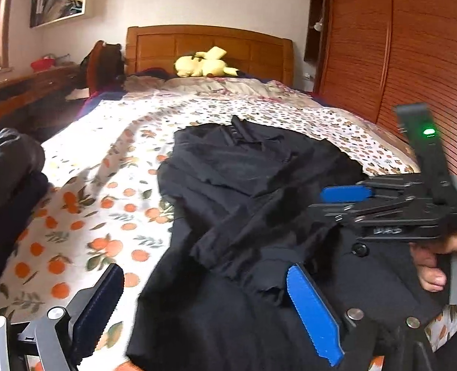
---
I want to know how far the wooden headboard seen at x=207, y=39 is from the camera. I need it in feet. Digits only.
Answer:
5.5
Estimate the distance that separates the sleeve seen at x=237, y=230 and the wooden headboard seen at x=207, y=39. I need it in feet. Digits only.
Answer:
6.4
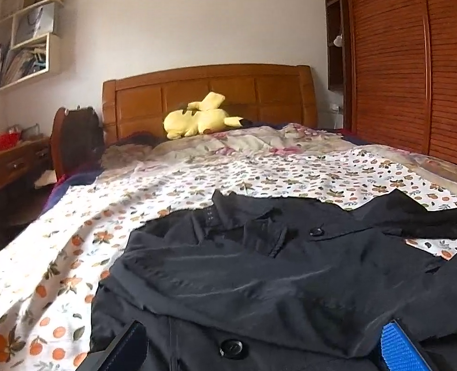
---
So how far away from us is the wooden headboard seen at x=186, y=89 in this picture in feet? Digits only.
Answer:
6.2
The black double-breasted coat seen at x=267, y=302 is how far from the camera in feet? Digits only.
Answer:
1.0
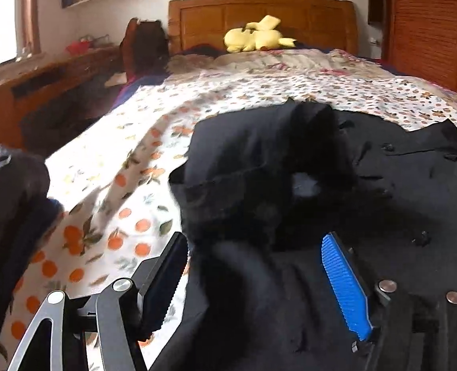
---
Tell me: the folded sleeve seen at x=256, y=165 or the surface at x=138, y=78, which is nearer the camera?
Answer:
folded sleeve seen at x=256, y=165
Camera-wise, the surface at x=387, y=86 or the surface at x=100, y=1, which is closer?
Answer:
surface at x=387, y=86
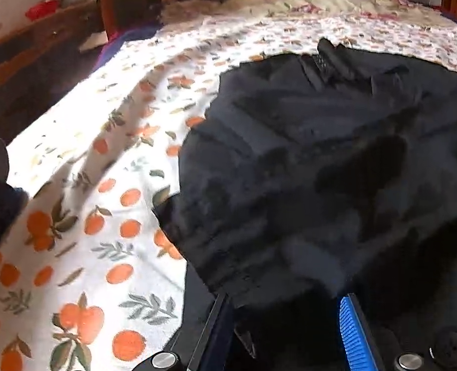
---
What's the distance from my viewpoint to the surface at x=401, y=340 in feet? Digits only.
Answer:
0.4
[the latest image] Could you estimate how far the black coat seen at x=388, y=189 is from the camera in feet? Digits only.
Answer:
0.6
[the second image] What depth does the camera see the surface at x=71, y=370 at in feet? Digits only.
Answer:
0.8
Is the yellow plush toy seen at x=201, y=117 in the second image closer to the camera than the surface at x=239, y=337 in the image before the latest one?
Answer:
Nope
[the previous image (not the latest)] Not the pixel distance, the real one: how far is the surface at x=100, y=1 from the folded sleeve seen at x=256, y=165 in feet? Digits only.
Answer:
7.6
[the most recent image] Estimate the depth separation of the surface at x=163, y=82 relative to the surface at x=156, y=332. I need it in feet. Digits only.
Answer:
1.1
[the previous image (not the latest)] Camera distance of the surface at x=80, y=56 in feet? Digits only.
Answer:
3.9
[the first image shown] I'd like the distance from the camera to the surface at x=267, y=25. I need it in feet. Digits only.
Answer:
5.8
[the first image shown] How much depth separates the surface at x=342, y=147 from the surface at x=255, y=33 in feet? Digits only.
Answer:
3.4
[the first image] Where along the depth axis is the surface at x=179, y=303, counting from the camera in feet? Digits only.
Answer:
0.5
